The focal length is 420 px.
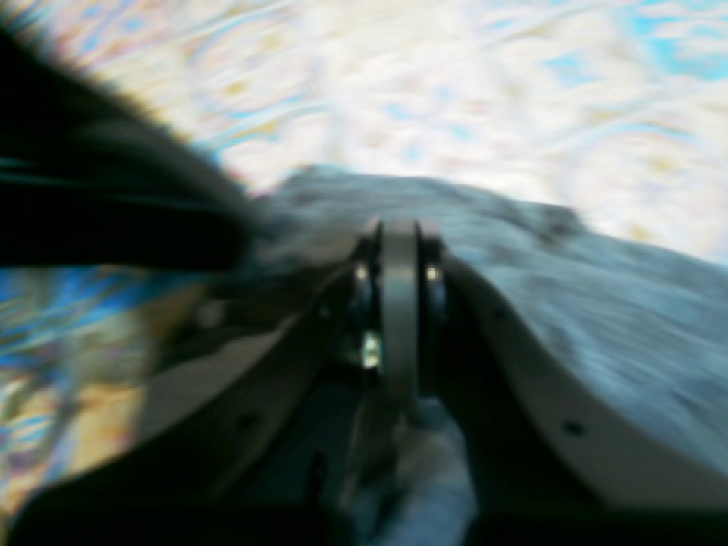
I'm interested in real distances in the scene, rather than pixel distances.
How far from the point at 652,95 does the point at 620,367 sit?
0.521 feet

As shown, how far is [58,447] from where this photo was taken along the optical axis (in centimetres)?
21.9

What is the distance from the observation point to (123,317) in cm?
23.6

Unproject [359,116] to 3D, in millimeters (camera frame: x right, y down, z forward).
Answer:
(-2, -95, 255)

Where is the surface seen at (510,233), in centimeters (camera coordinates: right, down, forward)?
(7.7, -2.0, 20.9)

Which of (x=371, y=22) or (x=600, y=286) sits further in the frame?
(x=371, y=22)

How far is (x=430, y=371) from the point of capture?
99 millimetres

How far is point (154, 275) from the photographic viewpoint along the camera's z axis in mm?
240

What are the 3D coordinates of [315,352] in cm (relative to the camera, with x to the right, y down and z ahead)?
(-0.8, 1.4, 7.5)

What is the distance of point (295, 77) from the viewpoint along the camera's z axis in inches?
10.79

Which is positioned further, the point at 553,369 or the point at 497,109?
the point at 497,109

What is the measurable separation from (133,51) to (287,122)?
138 millimetres

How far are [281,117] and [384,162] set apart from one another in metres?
0.075

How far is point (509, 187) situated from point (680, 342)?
0.366 ft

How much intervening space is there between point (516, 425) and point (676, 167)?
0.219 m

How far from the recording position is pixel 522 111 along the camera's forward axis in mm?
235

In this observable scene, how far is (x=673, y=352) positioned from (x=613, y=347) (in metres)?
0.027

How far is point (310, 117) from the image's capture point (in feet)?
0.855

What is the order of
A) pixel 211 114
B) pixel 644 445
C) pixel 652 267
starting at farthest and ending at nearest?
1. pixel 211 114
2. pixel 652 267
3. pixel 644 445

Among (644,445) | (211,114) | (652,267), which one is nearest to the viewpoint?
(644,445)

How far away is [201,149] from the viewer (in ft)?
0.877

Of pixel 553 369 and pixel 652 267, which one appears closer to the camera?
pixel 553 369

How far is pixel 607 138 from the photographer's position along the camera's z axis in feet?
0.717
